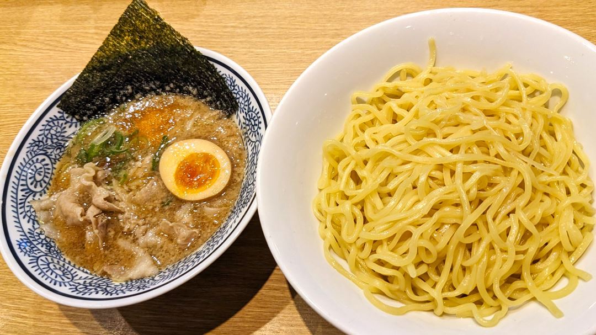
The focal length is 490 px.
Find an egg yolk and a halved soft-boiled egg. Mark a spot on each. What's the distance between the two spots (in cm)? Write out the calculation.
Egg yolk: pixel (196, 171), depth ≈ 37.0 cm
Halved soft-boiled egg: pixel (195, 169), depth ≈ 37.0 cm
Offset across the image ≈ 0.2 cm
Depth offset = 37.0 − 37.0 = 0.0 cm
Distance = √(offset across the image² + depth offset²) = √(0.2² + 0.0²) = 0.2 cm
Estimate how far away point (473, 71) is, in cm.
32.0
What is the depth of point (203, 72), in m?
0.39
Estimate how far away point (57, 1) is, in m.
0.50
